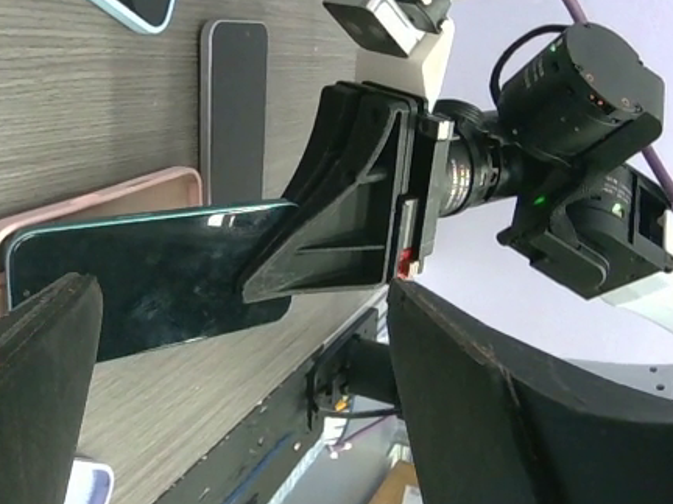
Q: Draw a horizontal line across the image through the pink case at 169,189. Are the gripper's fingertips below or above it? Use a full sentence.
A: The gripper's fingertips appear below the pink case at 169,189 in the image.
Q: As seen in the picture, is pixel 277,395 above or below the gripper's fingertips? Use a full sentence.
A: Pixel 277,395 appears below the gripper's fingertips in the picture.
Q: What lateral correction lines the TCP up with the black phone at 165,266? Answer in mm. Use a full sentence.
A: The left/right displacement of the black phone at 165,266 relative to the tool tip is 37 millimeters left.
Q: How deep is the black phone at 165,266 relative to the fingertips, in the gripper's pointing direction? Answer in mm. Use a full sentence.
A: Along where the gripper points, the separation between its tips and the black phone at 165,266 is 78 millimeters.
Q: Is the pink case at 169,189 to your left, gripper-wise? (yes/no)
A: yes
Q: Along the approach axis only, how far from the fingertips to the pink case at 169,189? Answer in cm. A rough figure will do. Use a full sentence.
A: Counting only the direction the gripper points, the pink case at 169,189 is ahead of the jaw tips by 15 centimeters.
